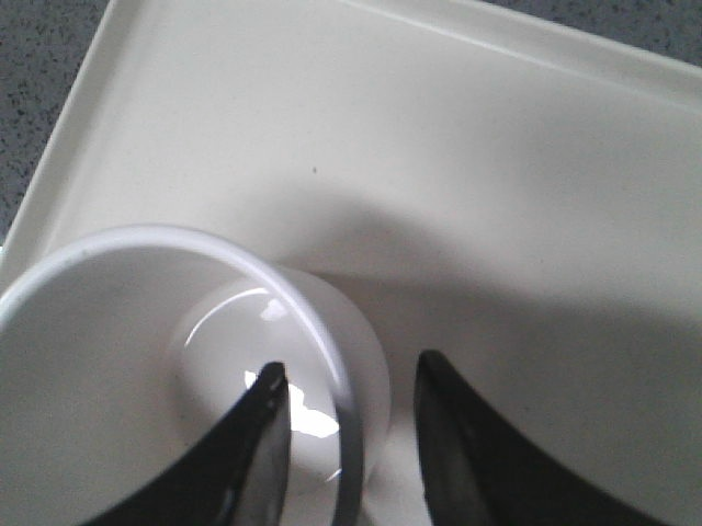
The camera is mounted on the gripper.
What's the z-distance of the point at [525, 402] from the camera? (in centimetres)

~18.0 cm.

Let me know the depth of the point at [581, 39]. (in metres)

~0.179 m.

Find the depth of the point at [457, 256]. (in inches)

~7.4 in.

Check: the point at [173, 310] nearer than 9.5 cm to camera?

Nope.

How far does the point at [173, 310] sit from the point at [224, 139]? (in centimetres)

~6.9 cm.

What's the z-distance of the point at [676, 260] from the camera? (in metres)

~0.176 m.

